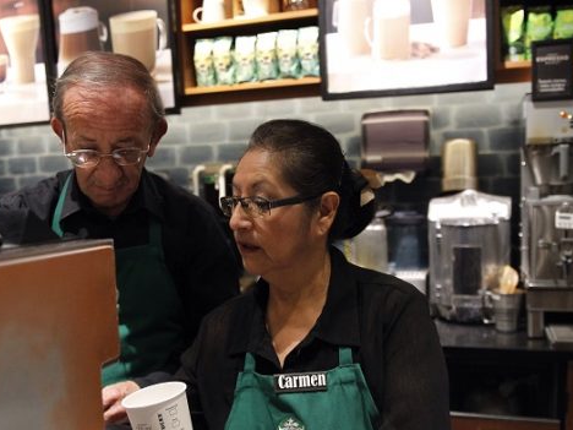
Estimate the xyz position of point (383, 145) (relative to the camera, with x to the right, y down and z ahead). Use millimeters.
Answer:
(487, -350, 3116)

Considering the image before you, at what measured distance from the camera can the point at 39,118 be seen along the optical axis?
3367mm

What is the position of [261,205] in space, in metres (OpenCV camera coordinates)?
(-0.06, -0.02, 1.44)

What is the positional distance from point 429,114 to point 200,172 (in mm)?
1296

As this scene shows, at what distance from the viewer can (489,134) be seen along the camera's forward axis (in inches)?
130

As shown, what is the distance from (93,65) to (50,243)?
834mm

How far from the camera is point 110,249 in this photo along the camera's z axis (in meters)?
0.77

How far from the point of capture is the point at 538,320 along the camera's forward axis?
103 inches

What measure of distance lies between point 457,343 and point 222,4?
201 cm

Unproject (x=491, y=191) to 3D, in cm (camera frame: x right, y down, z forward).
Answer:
(108, -12, 330)

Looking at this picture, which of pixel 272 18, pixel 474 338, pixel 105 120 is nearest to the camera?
pixel 105 120

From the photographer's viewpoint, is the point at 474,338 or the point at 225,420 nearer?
the point at 225,420

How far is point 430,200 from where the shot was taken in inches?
131

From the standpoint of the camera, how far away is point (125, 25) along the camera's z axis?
3.12 meters

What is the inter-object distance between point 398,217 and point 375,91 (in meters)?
0.69

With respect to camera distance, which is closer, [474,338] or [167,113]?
[474,338]

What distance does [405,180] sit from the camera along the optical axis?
10.2 feet

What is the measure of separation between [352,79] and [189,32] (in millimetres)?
929

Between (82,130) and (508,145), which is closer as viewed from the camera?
(82,130)

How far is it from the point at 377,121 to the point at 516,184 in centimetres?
82

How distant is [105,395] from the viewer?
1269 mm

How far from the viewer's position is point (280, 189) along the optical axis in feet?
4.77

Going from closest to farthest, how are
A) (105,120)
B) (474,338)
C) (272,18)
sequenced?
(105,120), (474,338), (272,18)
